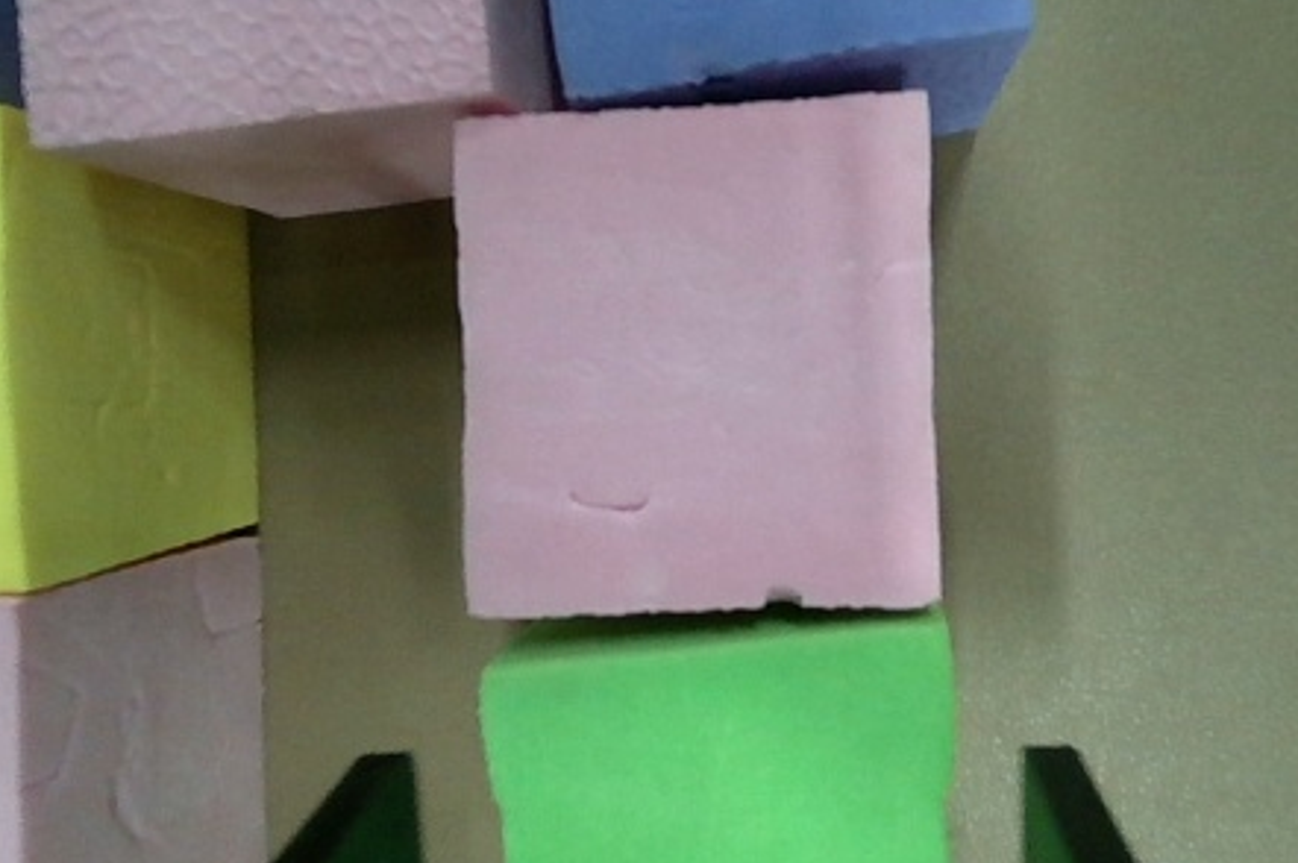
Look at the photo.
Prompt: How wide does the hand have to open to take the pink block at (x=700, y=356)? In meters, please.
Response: 0.06

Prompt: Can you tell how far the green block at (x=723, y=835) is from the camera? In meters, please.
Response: 0.14

